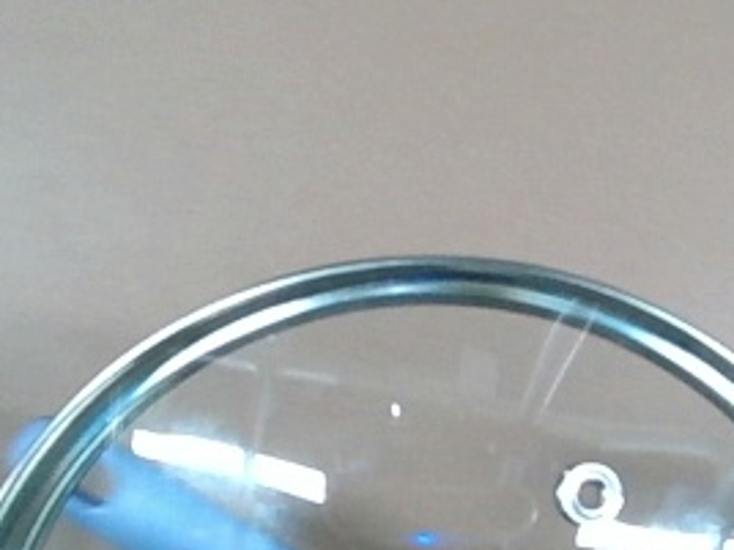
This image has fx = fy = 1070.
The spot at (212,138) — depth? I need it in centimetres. Roughly 46.5 centimetres.
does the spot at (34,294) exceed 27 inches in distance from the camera no
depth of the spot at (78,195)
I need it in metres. Depth: 0.467 metres.
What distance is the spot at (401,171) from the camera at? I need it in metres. About 0.459 metres.
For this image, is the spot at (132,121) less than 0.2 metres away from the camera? no
